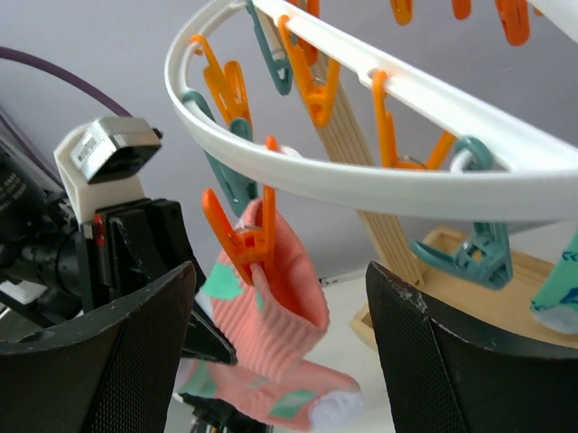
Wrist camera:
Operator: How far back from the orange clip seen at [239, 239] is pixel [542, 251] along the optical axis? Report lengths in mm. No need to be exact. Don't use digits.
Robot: three hundred ninety-two millimetres
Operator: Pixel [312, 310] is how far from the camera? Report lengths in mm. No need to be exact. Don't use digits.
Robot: one hundred sixty-two millimetres
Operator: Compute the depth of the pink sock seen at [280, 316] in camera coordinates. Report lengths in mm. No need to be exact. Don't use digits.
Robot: one hundred sixty-two millimetres
